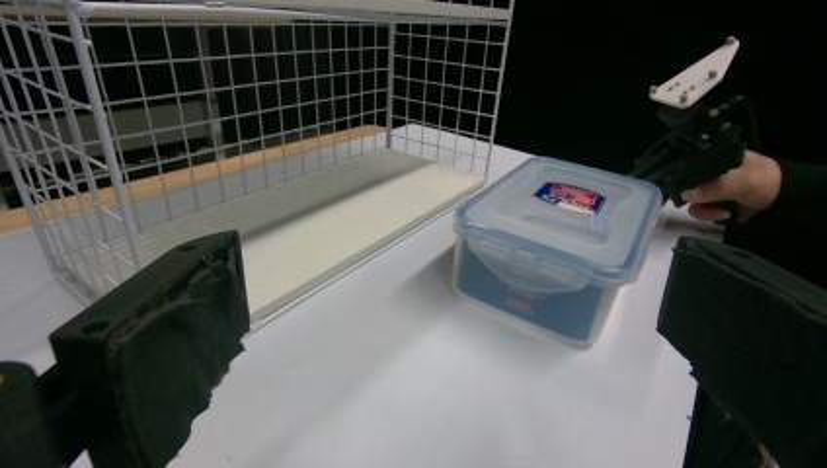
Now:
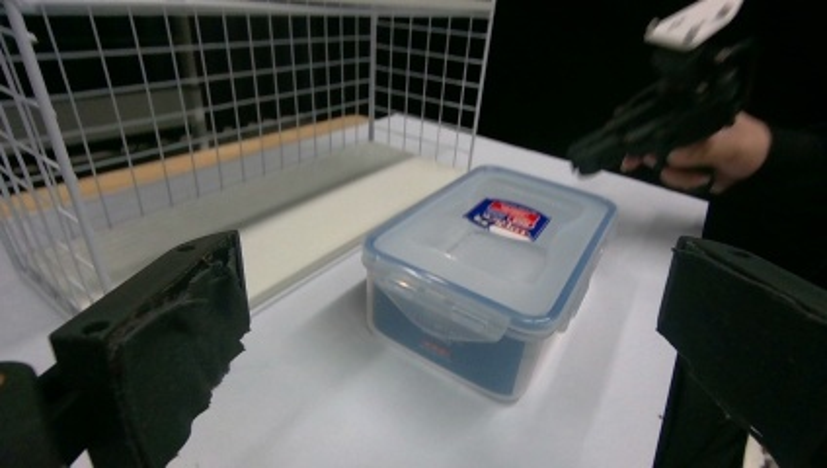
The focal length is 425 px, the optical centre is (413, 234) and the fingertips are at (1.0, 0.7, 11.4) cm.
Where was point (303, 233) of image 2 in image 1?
[327, 235]
